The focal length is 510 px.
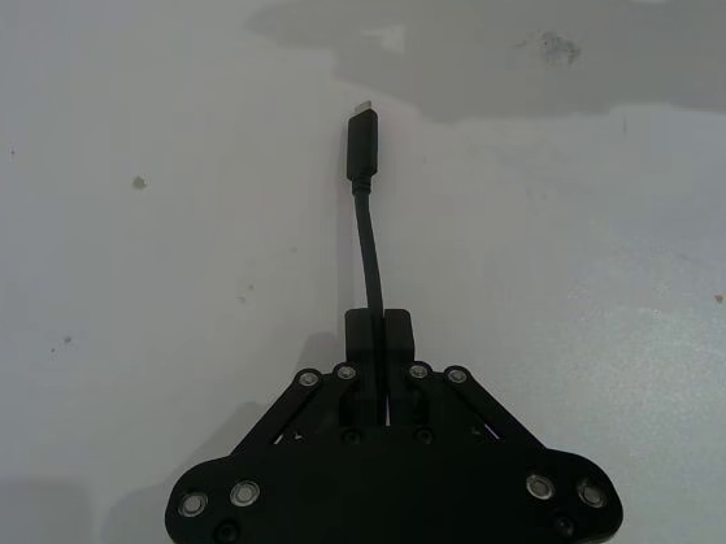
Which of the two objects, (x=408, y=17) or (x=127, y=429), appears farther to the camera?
(x=408, y=17)

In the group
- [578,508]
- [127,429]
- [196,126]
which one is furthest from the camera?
[196,126]

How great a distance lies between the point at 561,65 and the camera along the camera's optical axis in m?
0.232

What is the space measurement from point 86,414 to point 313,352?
8.6 centimetres

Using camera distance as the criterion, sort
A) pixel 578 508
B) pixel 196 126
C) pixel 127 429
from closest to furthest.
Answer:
pixel 578 508
pixel 127 429
pixel 196 126

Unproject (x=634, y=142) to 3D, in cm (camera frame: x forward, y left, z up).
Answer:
(21.8, -11.7, 5.6)

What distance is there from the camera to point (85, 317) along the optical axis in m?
0.200

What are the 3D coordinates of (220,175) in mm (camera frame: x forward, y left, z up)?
(218, 61, 41)

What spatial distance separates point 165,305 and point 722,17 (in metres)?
0.286

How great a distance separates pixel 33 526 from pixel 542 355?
7.36 inches

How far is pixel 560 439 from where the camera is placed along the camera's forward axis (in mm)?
179

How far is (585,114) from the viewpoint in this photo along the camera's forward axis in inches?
8.77

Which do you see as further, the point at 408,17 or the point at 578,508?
the point at 408,17

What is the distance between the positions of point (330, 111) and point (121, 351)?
0.435 feet

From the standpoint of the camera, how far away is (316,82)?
0.232 meters

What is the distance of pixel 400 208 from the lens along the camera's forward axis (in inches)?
8.25

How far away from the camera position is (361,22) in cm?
24.3

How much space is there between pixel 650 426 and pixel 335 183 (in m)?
0.149

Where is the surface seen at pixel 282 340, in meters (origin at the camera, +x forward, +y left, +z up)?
(0.195, 0.031, -0.026)

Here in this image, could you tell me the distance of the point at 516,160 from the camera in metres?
0.216

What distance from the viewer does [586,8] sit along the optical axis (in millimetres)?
243

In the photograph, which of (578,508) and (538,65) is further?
(538,65)
